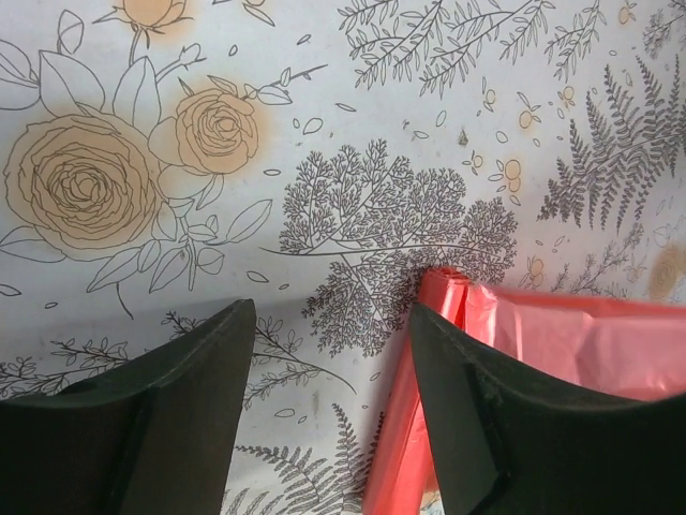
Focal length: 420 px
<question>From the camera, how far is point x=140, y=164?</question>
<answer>around 12.5 centimeters</answer>
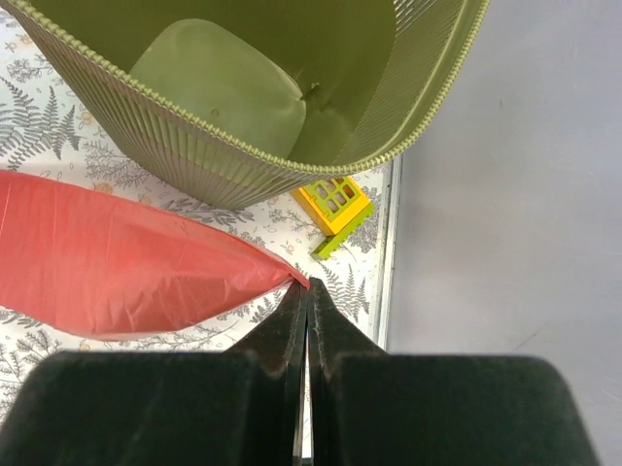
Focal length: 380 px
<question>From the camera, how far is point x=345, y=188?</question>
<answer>around 48.0 centimeters</answer>
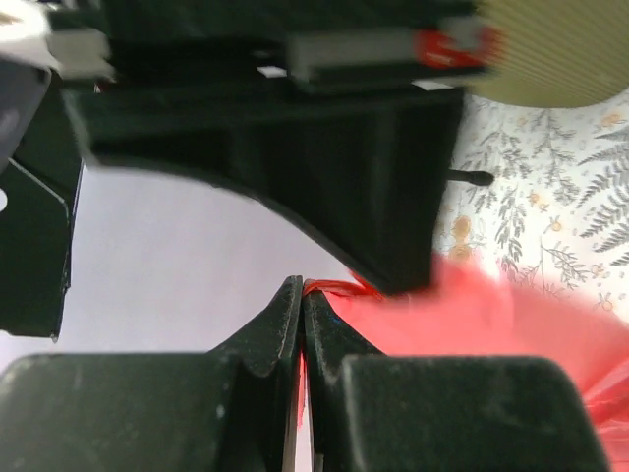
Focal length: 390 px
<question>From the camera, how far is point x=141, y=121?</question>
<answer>around 8.1 centimeters</answer>
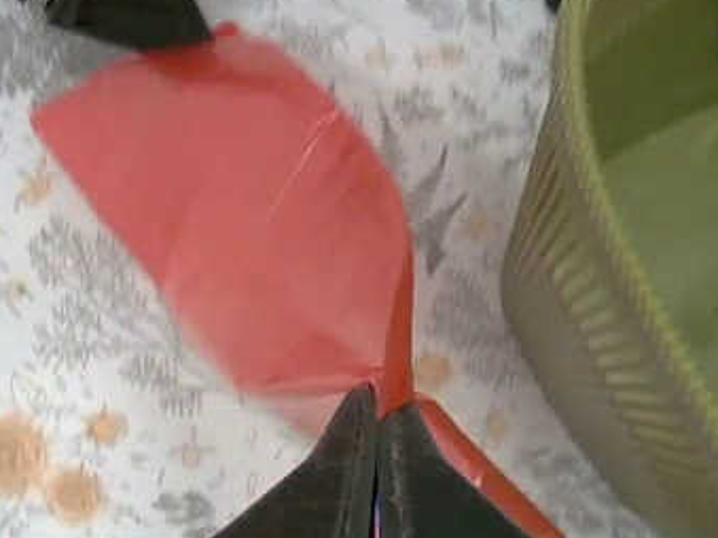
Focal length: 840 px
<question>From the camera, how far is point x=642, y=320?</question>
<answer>around 14.0 centimeters</answer>
